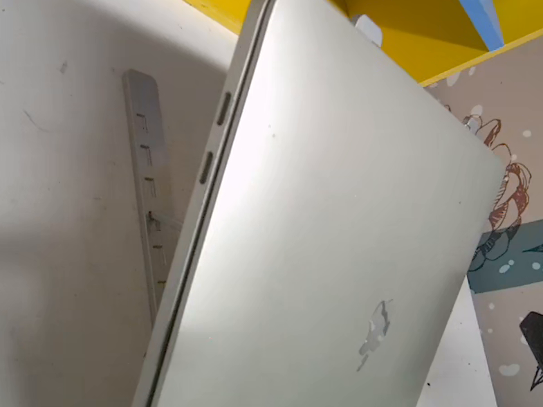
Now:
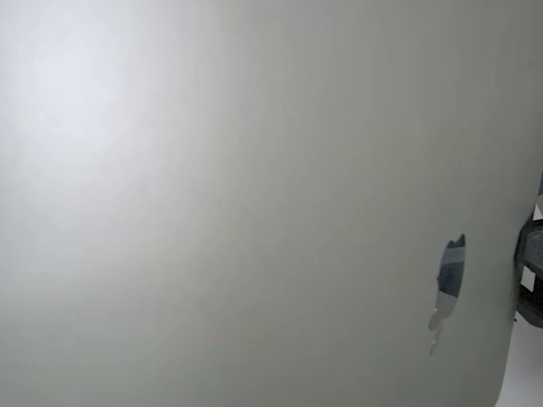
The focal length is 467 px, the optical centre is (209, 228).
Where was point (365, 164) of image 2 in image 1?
[318, 220]
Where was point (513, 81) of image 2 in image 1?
[428, 195]
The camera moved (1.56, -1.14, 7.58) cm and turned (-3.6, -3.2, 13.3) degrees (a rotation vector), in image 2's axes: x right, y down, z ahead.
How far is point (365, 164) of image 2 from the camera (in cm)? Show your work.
Match in image 1: (318, 220)
Lens distortion: small
With the camera's turn undone = (318, 220) rotated by (3.6, 3.2, -13.3) degrees = (338, 162)
Parallax in x = 338 - 365 = -27 px
Pixels from centre = 338 - 209 = 129 px
Depth = (focal length × move right - pixels from centre × move ahead) / parallax = (467 × 1.56 - 129 × 7.58) / (-27) = (728.52 - 977.82) / (-27) = -249.3 / (-27) = 9.2 cm
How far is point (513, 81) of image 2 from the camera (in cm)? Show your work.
Match in image 1: (428, 195)
Lens distortion: small, but non-square pixels can throw off triangulation
Depth by eye ≈ 15.6 cm
